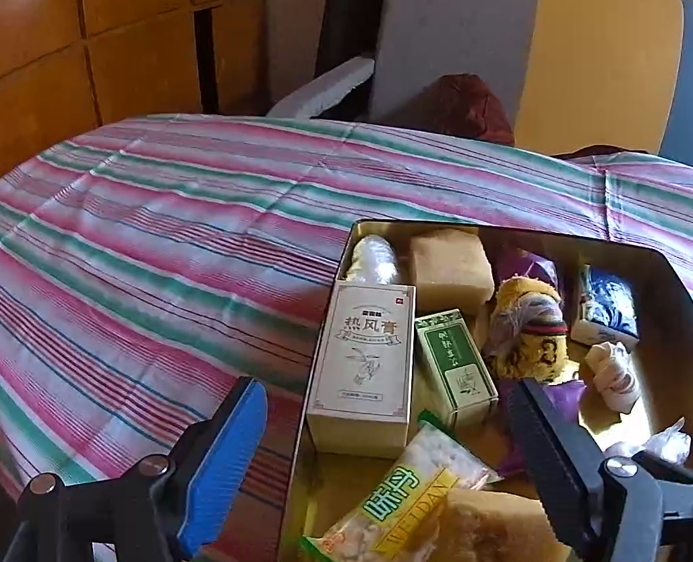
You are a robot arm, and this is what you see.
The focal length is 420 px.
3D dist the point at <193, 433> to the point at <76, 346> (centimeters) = 27.8
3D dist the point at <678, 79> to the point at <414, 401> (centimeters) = 101.4
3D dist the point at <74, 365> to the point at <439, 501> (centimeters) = 28.2
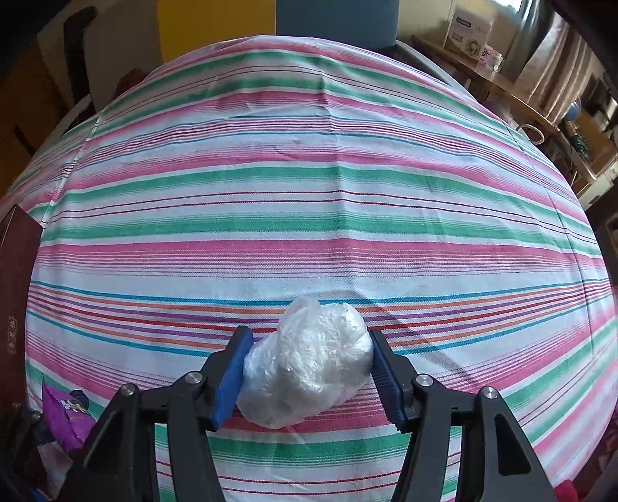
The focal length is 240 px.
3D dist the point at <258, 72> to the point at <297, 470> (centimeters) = 34.0
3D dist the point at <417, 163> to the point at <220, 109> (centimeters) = 20.5
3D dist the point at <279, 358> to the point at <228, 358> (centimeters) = 2.0
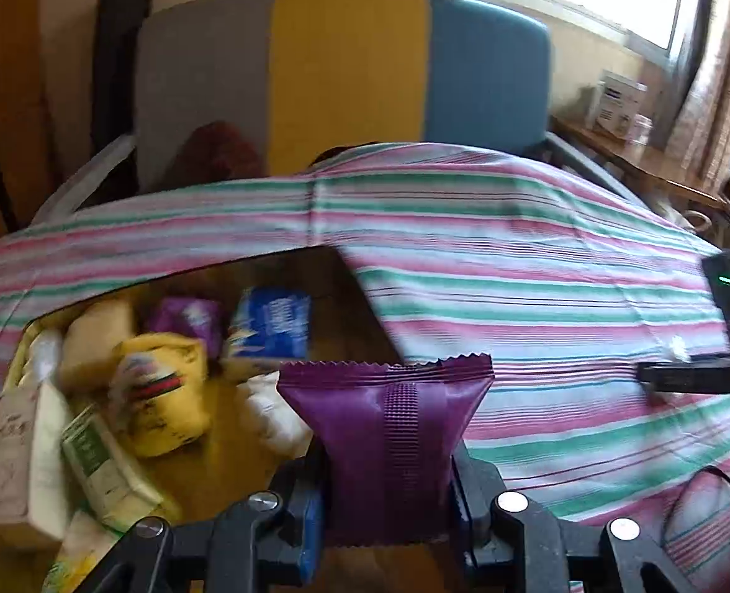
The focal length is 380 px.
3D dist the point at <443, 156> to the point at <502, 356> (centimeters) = 33.6
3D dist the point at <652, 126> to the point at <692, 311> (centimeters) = 142.2
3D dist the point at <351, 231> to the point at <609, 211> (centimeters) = 42.6
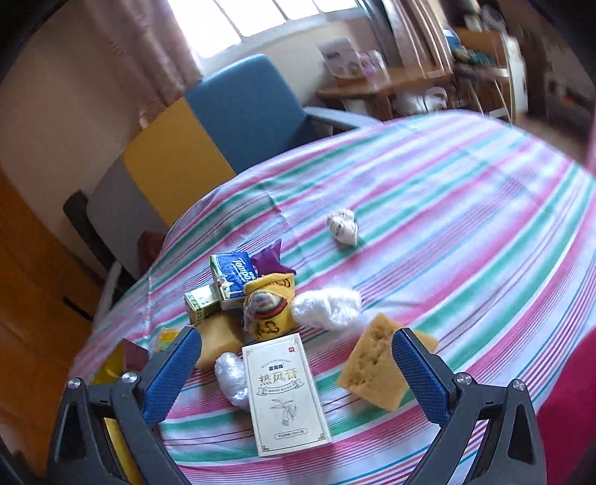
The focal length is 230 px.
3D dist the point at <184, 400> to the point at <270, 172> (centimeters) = 42.8
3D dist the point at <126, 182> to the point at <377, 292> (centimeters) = 105.8
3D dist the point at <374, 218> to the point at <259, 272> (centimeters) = 17.3
